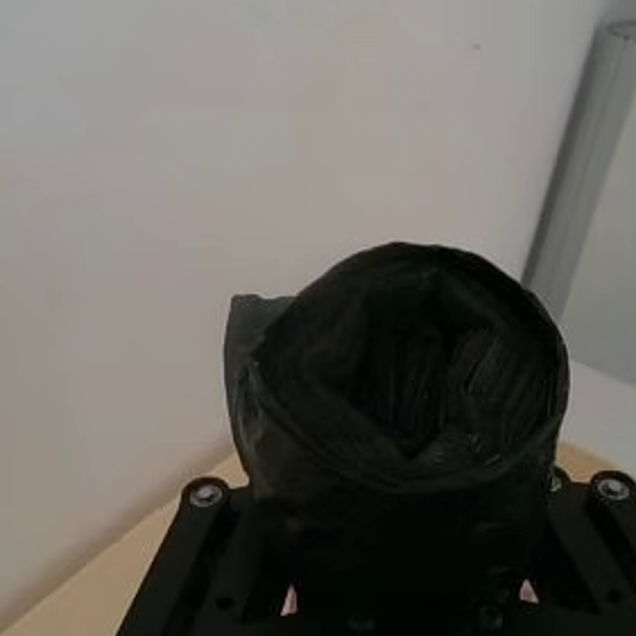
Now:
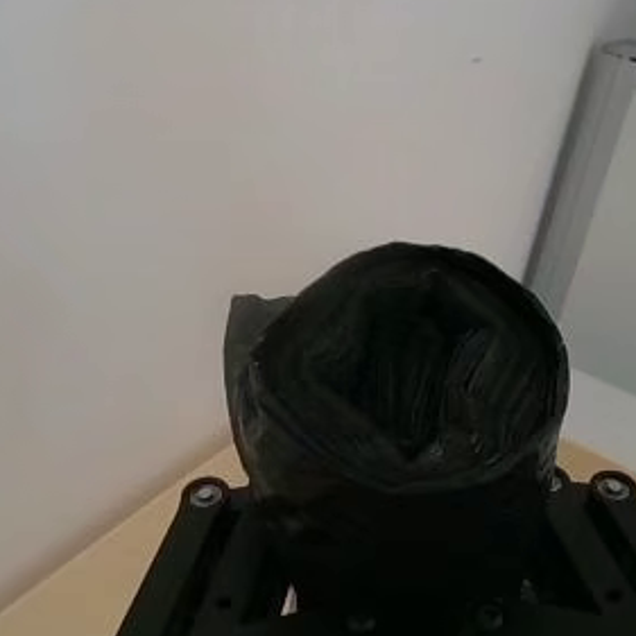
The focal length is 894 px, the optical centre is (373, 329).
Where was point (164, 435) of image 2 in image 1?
[163, 444]
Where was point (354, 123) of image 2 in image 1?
[355, 118]
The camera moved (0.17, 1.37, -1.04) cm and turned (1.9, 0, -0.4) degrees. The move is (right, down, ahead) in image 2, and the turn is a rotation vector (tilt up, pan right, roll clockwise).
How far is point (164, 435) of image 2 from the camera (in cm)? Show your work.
Same point in image 1: (163, 444)
Lens distortion: small
With the camera's turn undone = (163, 444) rotated by (-1.9, 0, 0.4) degrees = (161, 473)
Disparity in y = 473 - 435 = 38 px
Pixels from centre = 473 - 329 = 144 px
Depth = (focal length * move down - pixels from centre * move ahead) / disparity = (894 * 1.37 - 144 * (-1.04)) / 38 = (1224.78 - (-149.76)) / 38 = 1374.54 / 38 = 36.2 cm
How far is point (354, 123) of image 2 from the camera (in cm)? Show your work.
Same point in image 1: (355, 118)
Lens distortion: small
With the camera's turn undone = (355, 118) rotated by (-1.9, 0, 0.4) degrees = (356, 149)
Disparity in y = 149 - 123 = 26 px
Pixels from centre = 149 - 329 = -180 px
Depth = (focal length * move down - pixels from centre * move ahead) / disparity = (894 * 1.37 - (-180) * (-1.04)) / 26 = (1224.78 - 187.2) / 26 = 1037.58 / 26 = 39.9 cm
